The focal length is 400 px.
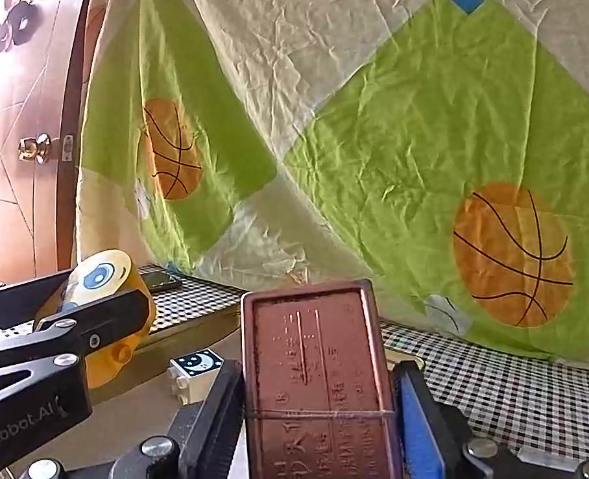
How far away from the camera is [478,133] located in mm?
401

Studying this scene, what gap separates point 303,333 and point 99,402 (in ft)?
0.754

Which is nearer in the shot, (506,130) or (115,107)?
(506,130)

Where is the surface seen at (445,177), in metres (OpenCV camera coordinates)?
(0.170, -0.072, 0.424)

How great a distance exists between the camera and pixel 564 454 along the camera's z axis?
236mm

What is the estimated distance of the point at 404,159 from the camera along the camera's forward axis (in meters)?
0.444

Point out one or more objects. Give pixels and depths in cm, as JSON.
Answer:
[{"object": "copper-brown rectangular tin", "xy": [322, 405], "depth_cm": 10.1}]

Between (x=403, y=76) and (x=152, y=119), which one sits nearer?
(x=403, y=76)

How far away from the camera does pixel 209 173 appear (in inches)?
22.80

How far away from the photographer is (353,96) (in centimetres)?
46.2

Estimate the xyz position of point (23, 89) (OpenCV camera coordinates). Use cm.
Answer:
(-65.5, -37.2, 75.1)

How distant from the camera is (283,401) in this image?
4.06 inches

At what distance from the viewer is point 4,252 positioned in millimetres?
857

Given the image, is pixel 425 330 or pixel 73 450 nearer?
pixel 73 450

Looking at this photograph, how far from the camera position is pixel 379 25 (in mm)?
435

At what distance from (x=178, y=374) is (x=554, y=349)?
1.349 ft

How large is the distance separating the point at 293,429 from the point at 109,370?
10.2cm

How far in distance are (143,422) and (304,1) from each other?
0.518 m
